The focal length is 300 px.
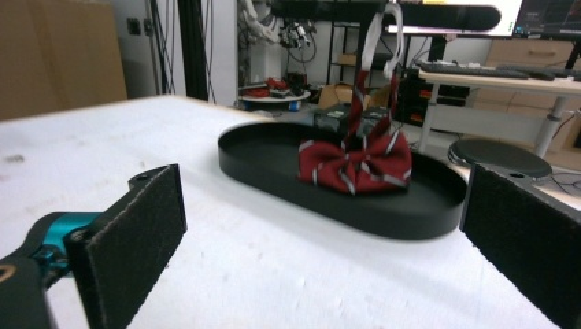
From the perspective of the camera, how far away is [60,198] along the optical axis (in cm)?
29.6

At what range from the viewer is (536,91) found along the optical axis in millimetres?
1189

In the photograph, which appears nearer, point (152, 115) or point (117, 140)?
point (117, 140)

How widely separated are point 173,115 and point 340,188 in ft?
1.27

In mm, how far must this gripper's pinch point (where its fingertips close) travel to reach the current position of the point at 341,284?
130

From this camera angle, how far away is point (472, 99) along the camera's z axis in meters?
2.01

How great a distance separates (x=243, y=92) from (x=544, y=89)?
2362 mm

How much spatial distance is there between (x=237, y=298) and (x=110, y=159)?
0.28 metres

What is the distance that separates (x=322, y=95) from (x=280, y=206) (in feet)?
8.81

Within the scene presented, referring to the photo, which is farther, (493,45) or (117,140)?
(493,45)

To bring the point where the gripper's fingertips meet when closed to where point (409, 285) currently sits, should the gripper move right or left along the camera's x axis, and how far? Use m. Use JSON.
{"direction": "right", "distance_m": 0.076}

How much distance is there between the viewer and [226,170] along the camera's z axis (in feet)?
1.15

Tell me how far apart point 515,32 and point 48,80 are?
236.7 centimetres

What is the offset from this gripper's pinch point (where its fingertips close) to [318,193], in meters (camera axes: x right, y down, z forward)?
(0.018, 0.022, 0.169)

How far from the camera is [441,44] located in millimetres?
1620

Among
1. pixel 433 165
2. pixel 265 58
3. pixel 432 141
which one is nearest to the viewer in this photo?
pixel 433 165

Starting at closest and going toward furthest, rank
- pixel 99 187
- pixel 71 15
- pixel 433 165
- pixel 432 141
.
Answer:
pixel 99 187 → pixel 433 165 → pixel 71 15 → pixel 432 141

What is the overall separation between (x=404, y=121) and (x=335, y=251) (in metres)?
2.90

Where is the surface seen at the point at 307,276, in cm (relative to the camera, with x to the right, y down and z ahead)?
(1.3, 8.2, 21.8)

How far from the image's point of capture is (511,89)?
121.9 cm

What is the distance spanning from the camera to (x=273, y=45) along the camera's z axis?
305.5 centimetres

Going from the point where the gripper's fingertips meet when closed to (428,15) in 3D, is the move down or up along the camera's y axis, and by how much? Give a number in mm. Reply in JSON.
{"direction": "up", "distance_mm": 147}

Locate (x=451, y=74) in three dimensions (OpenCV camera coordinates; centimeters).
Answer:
(72.6, -40.2, 133.1)

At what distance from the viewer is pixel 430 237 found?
26.2cm

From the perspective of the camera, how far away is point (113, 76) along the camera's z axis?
178.9 centimetres

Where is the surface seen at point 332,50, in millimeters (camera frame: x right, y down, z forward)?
(466, -1259, 3283)
